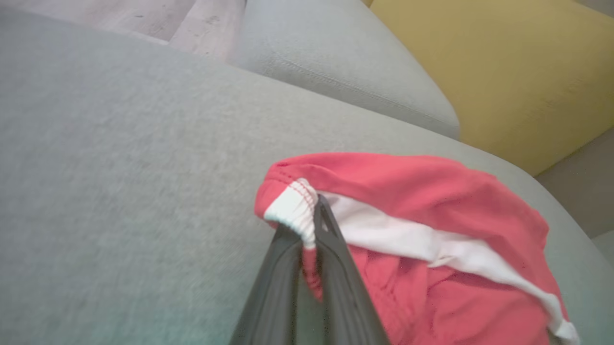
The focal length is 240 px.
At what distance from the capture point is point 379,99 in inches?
18.97

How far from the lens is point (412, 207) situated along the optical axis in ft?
0.402

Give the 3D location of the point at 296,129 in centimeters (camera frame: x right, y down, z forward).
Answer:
(-0.9, -4.7, 20.6)

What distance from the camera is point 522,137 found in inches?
22.25

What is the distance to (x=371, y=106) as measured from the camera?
1.576 ft

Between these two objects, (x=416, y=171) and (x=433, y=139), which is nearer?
(x=416, y=171)

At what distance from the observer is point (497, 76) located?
0.595 meters

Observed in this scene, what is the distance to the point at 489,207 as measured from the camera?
15.1 cm

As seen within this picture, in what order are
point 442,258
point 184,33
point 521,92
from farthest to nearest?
1. point 184,33
2. point 521,92
3. point 442,258

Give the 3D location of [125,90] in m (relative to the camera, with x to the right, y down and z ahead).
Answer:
(-0.127, -0.065, 0.159)

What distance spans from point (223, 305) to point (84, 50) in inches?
8.78

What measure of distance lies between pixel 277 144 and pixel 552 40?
0.726 m

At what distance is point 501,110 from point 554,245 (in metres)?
0.440

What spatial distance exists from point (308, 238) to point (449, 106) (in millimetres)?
690

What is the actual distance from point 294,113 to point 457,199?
156 millimetres

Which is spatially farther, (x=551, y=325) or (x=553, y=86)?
(x=553, y=86)

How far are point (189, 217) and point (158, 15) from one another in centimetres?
127.3

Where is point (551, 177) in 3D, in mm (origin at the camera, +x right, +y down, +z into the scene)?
(759, -18, 695)

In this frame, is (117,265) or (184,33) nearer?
(117,265)

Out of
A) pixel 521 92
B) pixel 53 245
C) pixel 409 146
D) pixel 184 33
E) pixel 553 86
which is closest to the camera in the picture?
pixel 53 245

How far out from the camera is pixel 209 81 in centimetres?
21.0

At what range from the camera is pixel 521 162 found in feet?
2.058

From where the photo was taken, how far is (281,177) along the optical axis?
0.324ft
